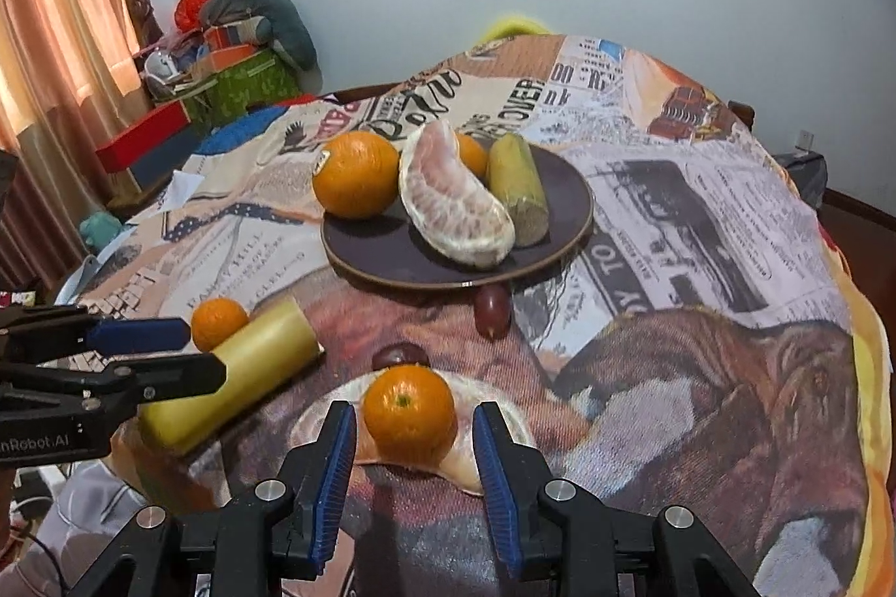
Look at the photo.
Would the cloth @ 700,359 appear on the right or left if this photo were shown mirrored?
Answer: left
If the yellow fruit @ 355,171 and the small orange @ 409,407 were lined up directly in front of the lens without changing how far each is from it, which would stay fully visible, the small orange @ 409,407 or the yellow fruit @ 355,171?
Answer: the small orange
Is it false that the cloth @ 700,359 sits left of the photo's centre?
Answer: yes
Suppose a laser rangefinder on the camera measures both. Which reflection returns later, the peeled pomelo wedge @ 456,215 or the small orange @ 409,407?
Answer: the peeled pomelo wedge
